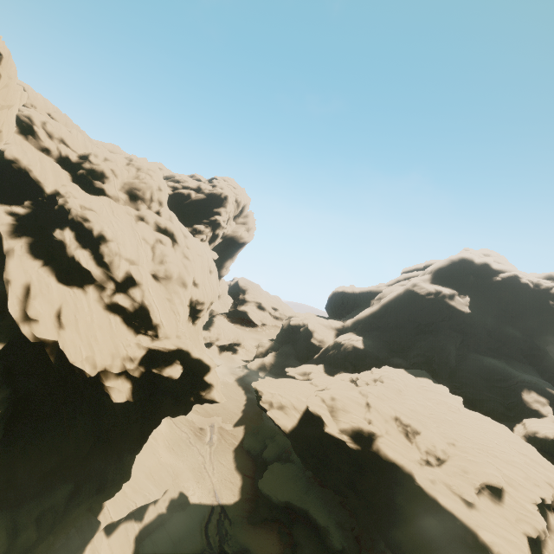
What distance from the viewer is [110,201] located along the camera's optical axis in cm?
3734

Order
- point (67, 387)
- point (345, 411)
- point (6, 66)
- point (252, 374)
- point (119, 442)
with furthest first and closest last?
point (252, 374)
point (345, 411)
point (119, 442)
point (67, 387)
point (6, 66)

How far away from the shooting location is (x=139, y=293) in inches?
1233

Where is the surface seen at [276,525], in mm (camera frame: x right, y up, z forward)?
(-58, -33127, 37000)

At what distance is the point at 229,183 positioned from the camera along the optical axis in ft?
219

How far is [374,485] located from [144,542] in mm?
26321

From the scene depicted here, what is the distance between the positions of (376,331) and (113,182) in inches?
2362

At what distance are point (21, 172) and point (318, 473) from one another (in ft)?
169

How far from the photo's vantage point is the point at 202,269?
136 ft

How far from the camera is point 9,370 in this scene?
23203 millimetres

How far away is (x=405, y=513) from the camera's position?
27.5m

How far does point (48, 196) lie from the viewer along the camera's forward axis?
108 ft

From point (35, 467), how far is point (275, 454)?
118ft

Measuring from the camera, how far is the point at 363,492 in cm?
3039

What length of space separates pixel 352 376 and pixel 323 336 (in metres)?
20.6

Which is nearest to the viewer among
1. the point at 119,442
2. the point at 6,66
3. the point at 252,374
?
the point at 6,66

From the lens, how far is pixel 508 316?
204 ft

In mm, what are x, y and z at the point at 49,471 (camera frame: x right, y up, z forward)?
(-18290, -15643, 22297)

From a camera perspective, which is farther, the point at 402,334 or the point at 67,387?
the point at 402,334

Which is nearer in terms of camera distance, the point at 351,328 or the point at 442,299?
the point at 442,299

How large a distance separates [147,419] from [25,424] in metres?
9.73

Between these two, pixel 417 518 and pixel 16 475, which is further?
pixel 417 518

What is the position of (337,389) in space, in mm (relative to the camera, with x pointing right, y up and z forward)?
(9095, -17077, 41875)
